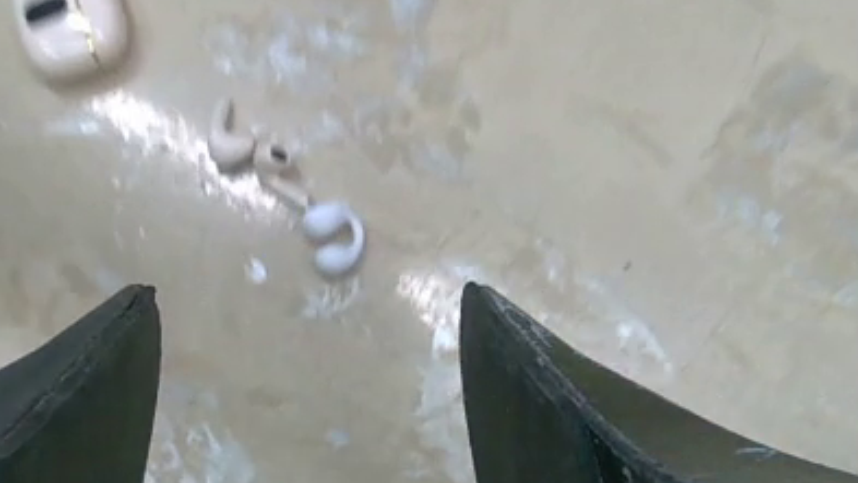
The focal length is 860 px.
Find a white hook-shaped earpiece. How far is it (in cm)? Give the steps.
Position in the image: (328, 219)
Opposite edges: (325, 203), (348, 273)
Apparent size = √((348 − 325)² + (273 − 203)²) = 74 px
Physical size ≈ 2.9 cm
Distance = focal length × physical size / apparent size = 860 × 2.9 / 74 = 33.7 cm
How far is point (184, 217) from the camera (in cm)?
34.8
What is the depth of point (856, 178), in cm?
32.8
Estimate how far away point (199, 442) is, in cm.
32.3
